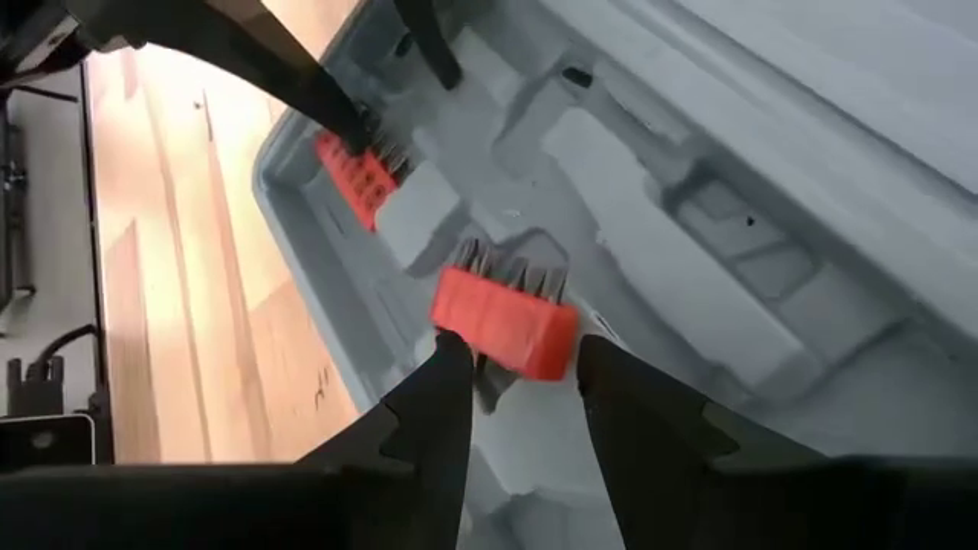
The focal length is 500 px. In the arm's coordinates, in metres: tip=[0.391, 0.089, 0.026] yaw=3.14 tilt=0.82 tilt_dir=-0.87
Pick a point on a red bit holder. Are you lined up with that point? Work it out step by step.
Red bit holder: pixel (505, 320)
Spot straight below the gripper: (563, 364)
Gap right in the image ≈ -0.014 m
Gap up in the image ≈ 0.012 m
Image right, in the arm's axes = (cos(yaw), sin(yaw)) = (cos(3.14), sin(3.14)) = (-1.000, 0.002)
Image up, in the arm's axes = (-sin(yaw), cos(yaw)) = (-0.002, -1.000)
Move = gap right * image right + gap up * image up = -0.014 * (-1.000, 0.002) + 0.012 * (-0.002, -1.000) = (0.014, -0.012) m
New position = tip + move = (0.391, 0.089) + (0.014, -0.012) = (0.405, 0.077) m
Length of the move = sqrt(0.014^2 + (-0.012)^2) = 0.018 m
Lined up (within 0.02 m)? 0.018 < 0.02, so yes
